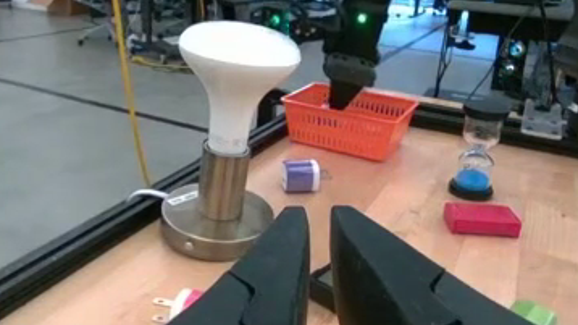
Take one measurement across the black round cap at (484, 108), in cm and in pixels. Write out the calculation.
True size: about 4.6 cm
Endpoints: (464, 108), (510, 108)
Apparent size = 510 - 464 = 46 px
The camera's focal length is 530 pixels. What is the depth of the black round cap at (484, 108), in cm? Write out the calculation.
Depth = focal length * true size / apparent size = 530 * 4.6 / 46 = 53.0 cm
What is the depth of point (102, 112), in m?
3.106
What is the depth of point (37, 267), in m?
0.372
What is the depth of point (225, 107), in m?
0.406
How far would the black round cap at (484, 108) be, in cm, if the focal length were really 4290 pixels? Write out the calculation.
Depth = focal length * true size / apparent size = 4290 * 4.6 / 46 = 429.0 cm
